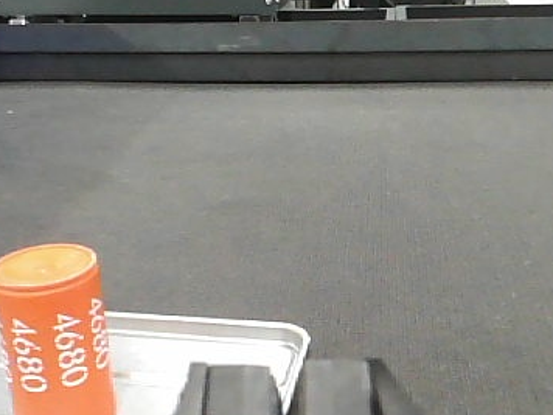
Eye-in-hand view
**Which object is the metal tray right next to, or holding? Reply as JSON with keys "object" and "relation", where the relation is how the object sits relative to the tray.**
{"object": "orange cylinder", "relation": "in or next to"}

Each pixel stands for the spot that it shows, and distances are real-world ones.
**How much distance lies between the spot at (502, 355) and the spot at (390, 84), point to point?**
Roughly 627 mm

**How far does the cylinder at (53, 345) lie from the point of view of this shot?**
Roughly 323 mm

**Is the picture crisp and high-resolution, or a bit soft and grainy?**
A bit soft and grainy

**Now find how far the cylinder at (53, 345) is from the spot at (114, 241).**
Roughly 240 mm

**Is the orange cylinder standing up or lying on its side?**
Standing upright

